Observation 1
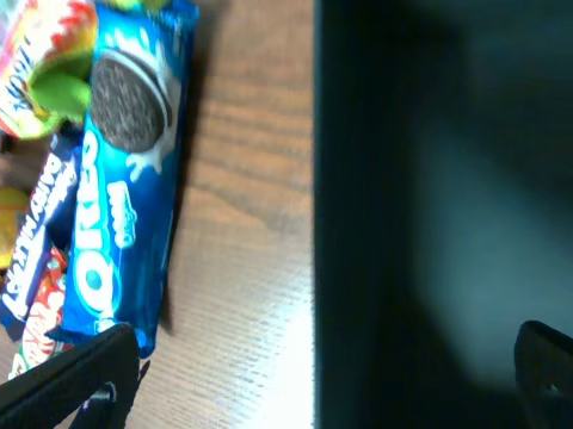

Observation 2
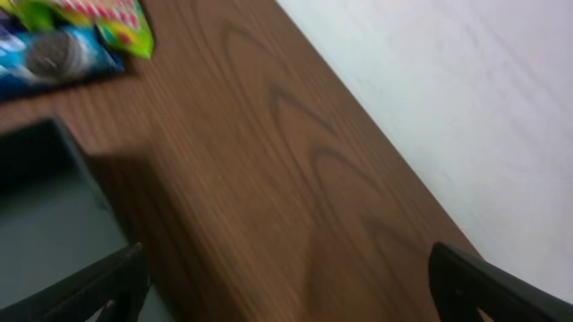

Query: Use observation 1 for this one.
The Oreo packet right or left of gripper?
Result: left
